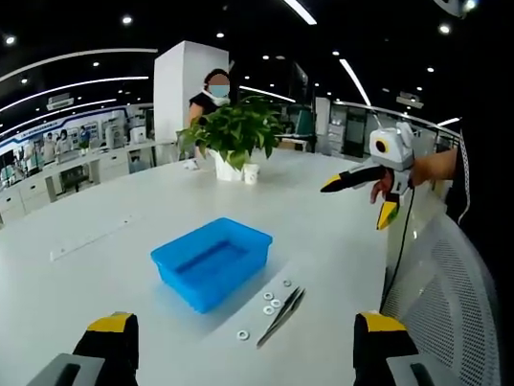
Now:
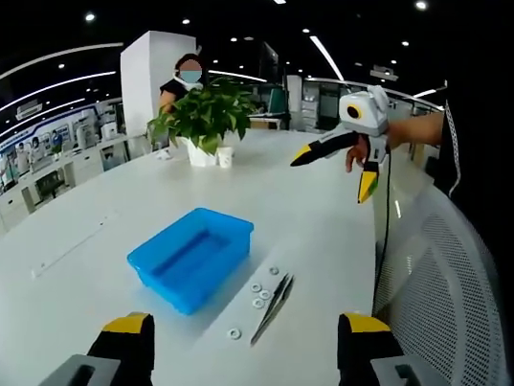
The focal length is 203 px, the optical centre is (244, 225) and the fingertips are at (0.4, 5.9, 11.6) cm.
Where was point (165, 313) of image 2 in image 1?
[179, 310]
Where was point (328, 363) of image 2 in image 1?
[330, 371]
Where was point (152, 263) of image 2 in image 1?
[175, 262]
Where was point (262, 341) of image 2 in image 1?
[269, 344]
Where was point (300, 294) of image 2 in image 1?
[310, 306]
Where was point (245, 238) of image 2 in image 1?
[263, 250]
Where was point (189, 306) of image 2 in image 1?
[203, 306]
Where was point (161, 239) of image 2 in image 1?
[184, 242]
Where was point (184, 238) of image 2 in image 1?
[205, 243]
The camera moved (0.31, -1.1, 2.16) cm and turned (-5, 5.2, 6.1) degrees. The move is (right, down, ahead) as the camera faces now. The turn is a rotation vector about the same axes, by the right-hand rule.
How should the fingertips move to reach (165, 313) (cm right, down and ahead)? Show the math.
Same point in image 1: (179, 310)
Lens distortion: too large to triangulate
Depth by eye ≈ 23.7 cm
Right of the camera ≈ -10.5 cm
Down from the camera ≈ 11.7 cm
Offset = (right, down, depth) − fingertips = (-10.5, 11.7, 23.7) − (0.4, 5.9, 11.6) = (-10.9, 5.8, 12.1) cm
Between the fingers? no
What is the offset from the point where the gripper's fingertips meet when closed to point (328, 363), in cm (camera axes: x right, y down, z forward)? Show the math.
Same point in image 1: (330, 371)
Lens distortion: too large to triangulate
Depth by eye ≈ 17.2 cm
Right of the camera ≈ 9.4 cm
Down from the camera ≈ 15.2 cm
Offset = (right, down, depth) − fingertips = (9.4, 15.2, 17.2) − (0.4, 5.9, 11.6) = (9.0, 9.3, 5.6) cm
Between the fingers? no
